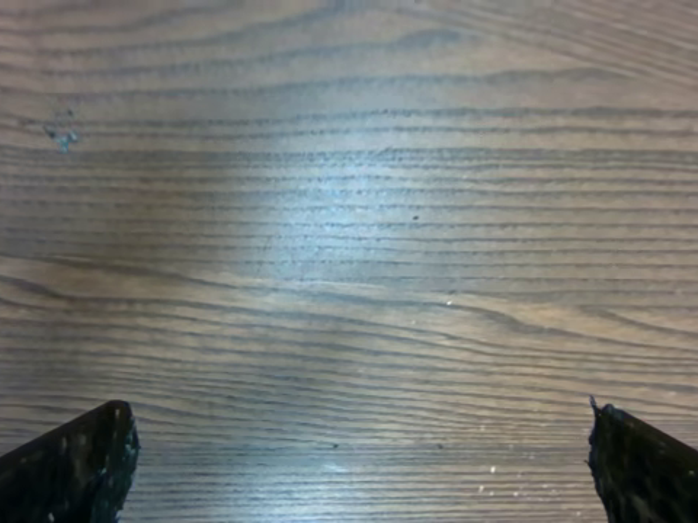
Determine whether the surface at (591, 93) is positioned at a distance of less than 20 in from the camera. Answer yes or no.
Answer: Yes
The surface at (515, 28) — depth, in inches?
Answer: The depth is 8.6 in.
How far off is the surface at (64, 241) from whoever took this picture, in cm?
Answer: 18.2 cm, roughly.
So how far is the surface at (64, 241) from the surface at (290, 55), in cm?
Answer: Roughly 11.4 cm in a straight line.
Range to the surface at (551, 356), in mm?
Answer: Roughly 233 mm from the viewpoint.
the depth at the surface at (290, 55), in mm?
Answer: I'd say 196 mm.
